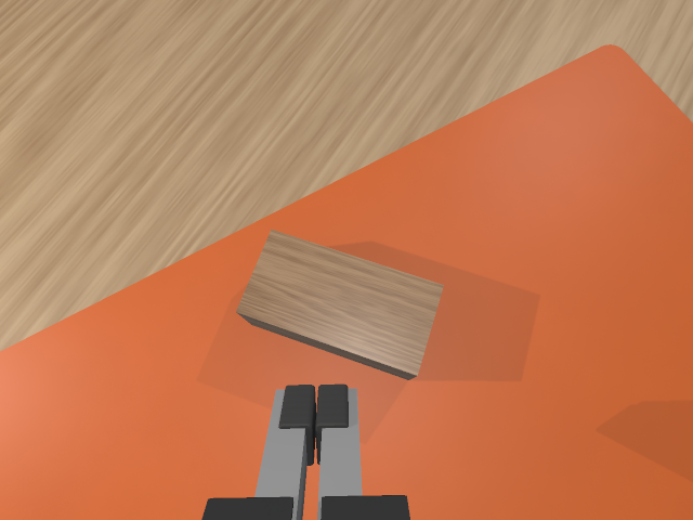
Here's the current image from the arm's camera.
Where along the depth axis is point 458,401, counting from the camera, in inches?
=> 9.4 in
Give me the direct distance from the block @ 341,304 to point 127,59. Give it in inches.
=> 9.4 in
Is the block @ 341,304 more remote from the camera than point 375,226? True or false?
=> false
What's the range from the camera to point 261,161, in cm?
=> 28.8 cm
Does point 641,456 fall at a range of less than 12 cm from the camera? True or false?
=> false
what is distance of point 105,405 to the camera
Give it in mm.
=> 242 mm
